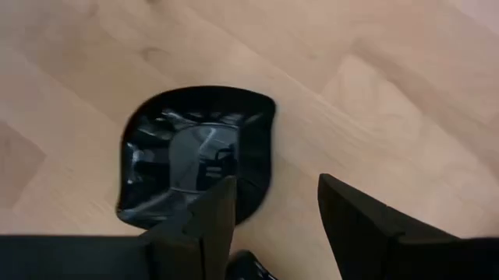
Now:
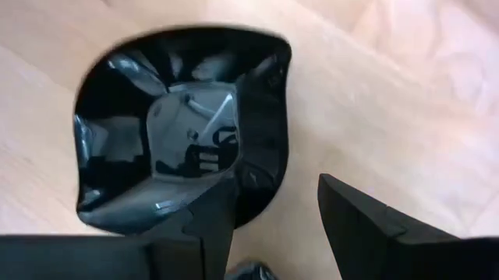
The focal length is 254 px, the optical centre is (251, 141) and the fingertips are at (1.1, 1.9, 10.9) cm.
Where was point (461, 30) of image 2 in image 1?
[392, 98]
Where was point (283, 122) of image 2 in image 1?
[268, 154]
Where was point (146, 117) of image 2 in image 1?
[170, 144]
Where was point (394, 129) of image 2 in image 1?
[347, 161]
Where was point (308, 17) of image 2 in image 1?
[290, 81]
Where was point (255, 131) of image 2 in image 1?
[249, 158]
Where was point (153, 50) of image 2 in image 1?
[184, 101]
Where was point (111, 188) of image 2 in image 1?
[142, 195]
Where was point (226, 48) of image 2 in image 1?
[233, 102]
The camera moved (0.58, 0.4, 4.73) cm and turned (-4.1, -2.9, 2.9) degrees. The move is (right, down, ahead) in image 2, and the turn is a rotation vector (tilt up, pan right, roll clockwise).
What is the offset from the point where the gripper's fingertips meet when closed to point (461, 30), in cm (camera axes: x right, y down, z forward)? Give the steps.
Same point in image 1: (392, 98)
Lens distortion: small
Without the rotation = (392, 98) rotated by (4.1, 2.9, -2.9) degrees = (409, 70)
Shift in x = 409 - 461 = -52 px
Pixels from centre = 409 - 251 = 158 px
Depth = (focal length * move right - pixels from centre * move ahead) / shift = (254 * 0.58 - 158 * 4.73) / (-52) = (147.32 - 747.34) / (-52) = -600.02 / (-52) = 11.5 cm
Right of the camera: about 9.7 cm
Down from the camera: about -5.1 cm
Offset = (right, down, depth) - fingertips = (9.7, -5.1, 11.5) - (1.1, 1.9, 10.9) = (8.6, -7.0, 0.6) cm
Between the fingers? no
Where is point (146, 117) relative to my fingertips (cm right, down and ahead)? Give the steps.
Same point in image 1: (170, 144)
Lens distortion: small
Without the rotation = (170, 144) rotated by (4.1, 2.9, -2.9) degrees = (184, 130)
Shift in x = 184 - 146 = 38 px
Pixels from centre = 184 - 251 = -67 px
Depth = (focal length * move right - pixels from centre * move ahead) / shift = (254 * 0.58 - (-67) * 4.73) / 38 = (147.32 - (-316.91)) / 38 = 464.23 / 38 = 12.2 cm
Right of the camera = (x - centre x) * depth / focal length = (146 - 251) * 12.2 / 254 = -5.0 cm
Down from the camera = (y - centre y) * depth / focal length = (117 - 141) * 12.2 / 254 = -1.2 cm
Offset = (right, down, depth) - fingertips = (-5.0, -1.2, 12.2) - (1.1, 1.9, 10.9) = (-6.1, -3.1, 1.3) cm
Between the fingers? no
